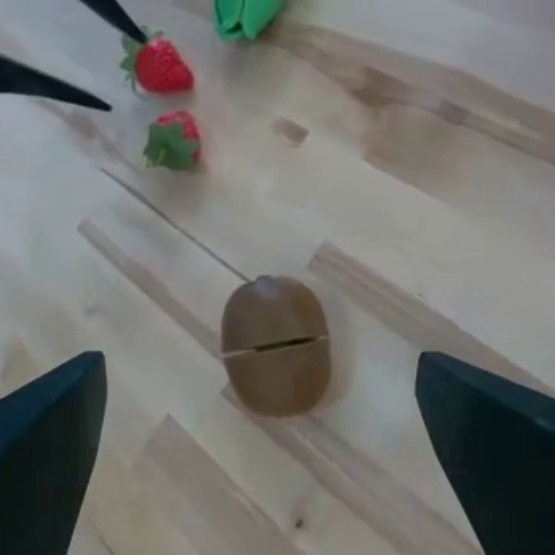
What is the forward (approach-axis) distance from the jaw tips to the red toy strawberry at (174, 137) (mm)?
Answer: 207 millimeters
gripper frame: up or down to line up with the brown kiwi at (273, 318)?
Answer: down
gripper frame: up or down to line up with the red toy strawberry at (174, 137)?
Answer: up
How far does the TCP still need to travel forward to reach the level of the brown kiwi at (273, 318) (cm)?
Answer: 11.4 centimeters
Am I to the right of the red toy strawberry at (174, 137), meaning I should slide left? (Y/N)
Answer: Y
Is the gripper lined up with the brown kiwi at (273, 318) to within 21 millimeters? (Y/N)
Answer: N
